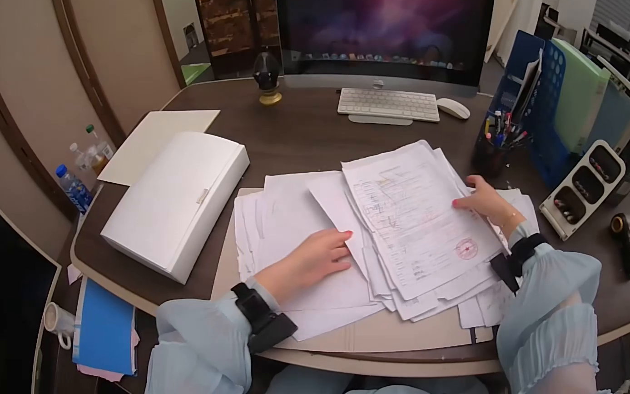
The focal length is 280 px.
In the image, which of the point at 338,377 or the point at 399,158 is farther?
the point at 399,158

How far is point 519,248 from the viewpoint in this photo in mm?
343

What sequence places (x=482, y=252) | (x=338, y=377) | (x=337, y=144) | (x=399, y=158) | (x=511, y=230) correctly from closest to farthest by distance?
(x=511, y=230) < (x=482, y=252) < (x=338, y=377) < (x=399, y=158) < (x=337, y=144)

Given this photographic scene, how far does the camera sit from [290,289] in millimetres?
375

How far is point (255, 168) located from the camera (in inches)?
24.56

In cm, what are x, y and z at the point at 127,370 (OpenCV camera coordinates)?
(-42.4, 38.2, 42.3)

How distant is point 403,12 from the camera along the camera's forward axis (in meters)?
0.508

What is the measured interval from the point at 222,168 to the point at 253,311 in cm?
31.3

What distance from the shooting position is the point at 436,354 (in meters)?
0.355

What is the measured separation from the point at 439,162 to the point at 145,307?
0.680 metres

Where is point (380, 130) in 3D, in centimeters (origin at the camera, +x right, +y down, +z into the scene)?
(16.4, -16.9, 68.1)

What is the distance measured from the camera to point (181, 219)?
1.561 feet

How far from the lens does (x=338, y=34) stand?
1188mm

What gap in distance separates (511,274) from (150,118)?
1078 millimetres

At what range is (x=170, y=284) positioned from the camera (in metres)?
0.455

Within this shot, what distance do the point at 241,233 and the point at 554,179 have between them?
0.740 meters

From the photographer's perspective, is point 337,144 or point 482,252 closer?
point 482,252

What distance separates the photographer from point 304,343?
0.386 m

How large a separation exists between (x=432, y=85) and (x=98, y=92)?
1368mm

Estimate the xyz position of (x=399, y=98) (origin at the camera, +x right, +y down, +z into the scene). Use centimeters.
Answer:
(23.9, -28.2, 73.5)

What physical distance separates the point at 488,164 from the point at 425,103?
0.900ft

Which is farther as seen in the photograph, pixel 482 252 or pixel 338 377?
pixel 338 377

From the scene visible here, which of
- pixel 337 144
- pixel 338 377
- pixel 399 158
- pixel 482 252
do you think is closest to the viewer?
pixel 482 252
